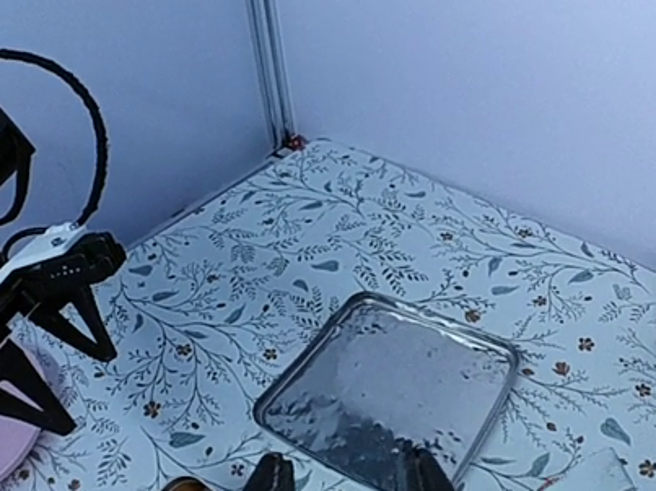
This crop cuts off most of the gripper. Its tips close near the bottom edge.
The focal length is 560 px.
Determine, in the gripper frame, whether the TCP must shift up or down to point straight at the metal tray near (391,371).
down
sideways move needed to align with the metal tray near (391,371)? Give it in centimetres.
right by 4.9
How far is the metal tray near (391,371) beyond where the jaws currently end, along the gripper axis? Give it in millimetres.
305
